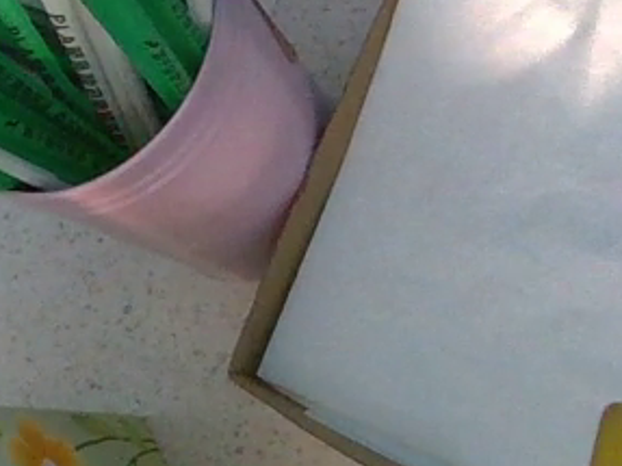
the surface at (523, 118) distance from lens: 338 millimeters
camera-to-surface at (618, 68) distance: 328 millimeters
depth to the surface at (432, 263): 340 millimeters
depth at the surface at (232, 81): 259 millimeters
